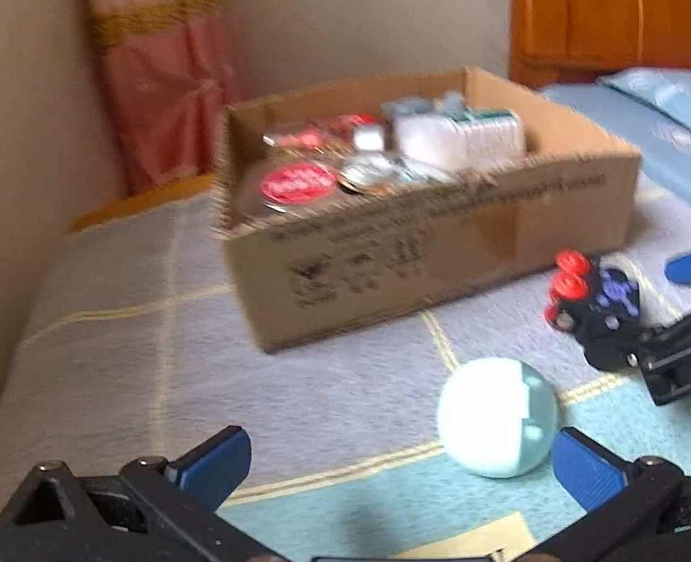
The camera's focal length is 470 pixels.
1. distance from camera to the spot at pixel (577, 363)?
about 22.1 cm
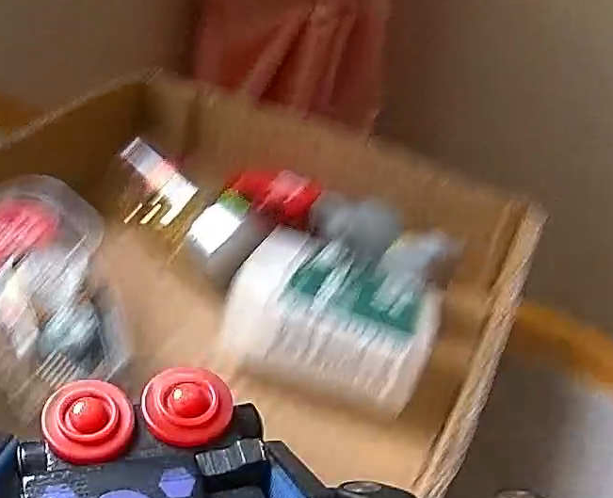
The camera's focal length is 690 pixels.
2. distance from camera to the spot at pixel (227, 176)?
about 43.8 cm
